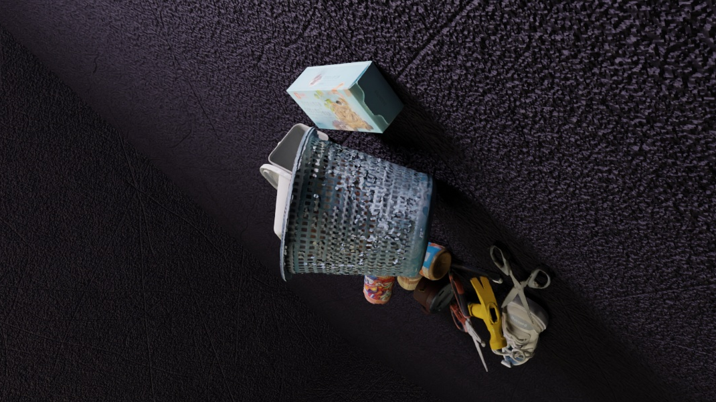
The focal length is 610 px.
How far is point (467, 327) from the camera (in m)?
1.169
